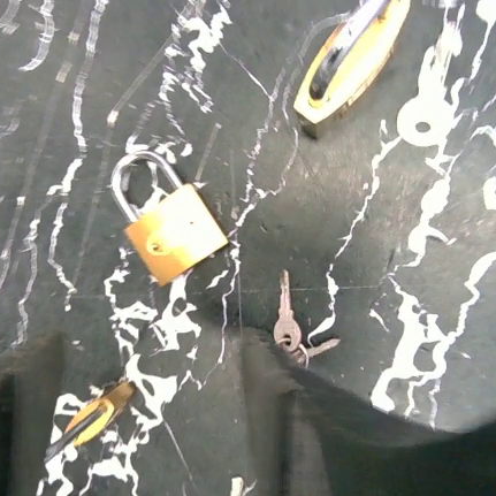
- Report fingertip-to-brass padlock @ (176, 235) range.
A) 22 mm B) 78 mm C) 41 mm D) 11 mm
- B
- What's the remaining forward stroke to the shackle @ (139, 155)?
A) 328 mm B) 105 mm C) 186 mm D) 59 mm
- B
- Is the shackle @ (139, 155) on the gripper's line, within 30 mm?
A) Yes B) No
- A
